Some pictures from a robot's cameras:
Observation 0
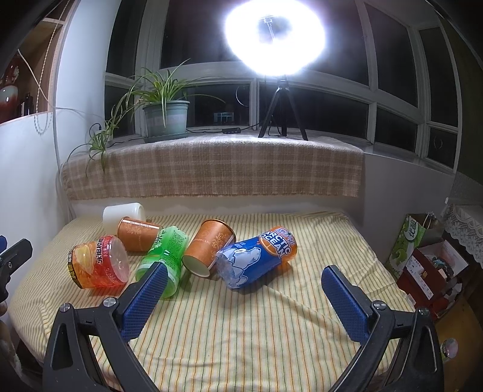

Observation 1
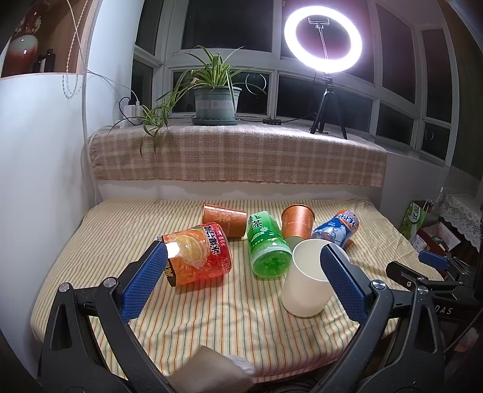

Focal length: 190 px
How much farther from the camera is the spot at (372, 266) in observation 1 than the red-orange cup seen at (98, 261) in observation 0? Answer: 7.0 cm.
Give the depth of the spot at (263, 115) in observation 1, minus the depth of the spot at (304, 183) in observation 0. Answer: 73.3 cm.
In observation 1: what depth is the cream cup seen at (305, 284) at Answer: 17.8 cm.
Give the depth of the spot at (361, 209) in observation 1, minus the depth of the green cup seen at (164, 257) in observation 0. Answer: 22.9 cm.
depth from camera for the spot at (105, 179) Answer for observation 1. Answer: 44.5 cm.
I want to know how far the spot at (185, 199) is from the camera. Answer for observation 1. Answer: 49.6 cm.
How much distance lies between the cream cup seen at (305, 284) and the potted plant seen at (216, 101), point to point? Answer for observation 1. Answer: 48.9 cm.
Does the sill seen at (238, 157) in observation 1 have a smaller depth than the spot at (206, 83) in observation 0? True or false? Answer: True.
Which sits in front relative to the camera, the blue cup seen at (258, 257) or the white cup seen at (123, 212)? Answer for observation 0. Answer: The blue cup.
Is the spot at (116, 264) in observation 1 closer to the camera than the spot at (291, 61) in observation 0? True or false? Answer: True.
